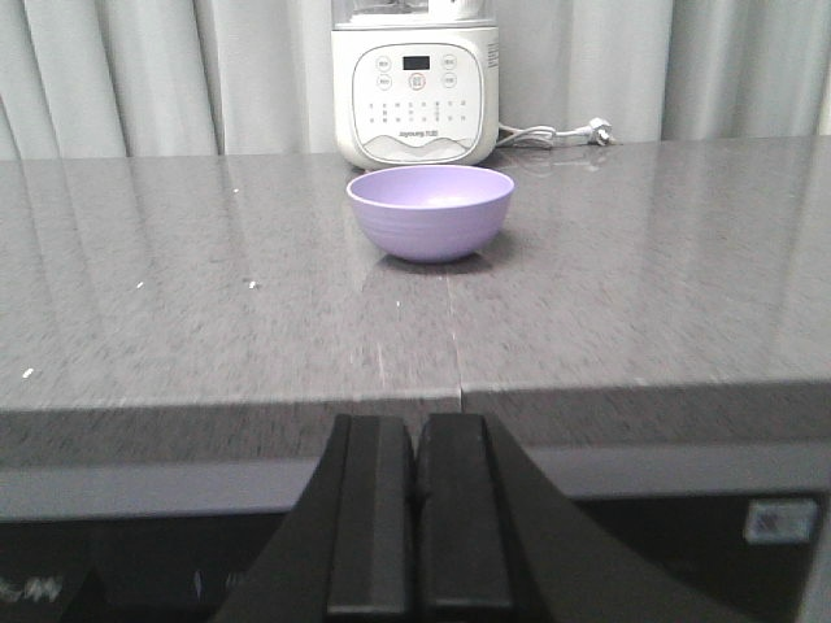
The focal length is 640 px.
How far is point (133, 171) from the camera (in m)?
0.857
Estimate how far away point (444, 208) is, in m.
0.460
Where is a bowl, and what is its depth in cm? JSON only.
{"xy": [429, 213], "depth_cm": 46.1}
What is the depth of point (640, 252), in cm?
52.6
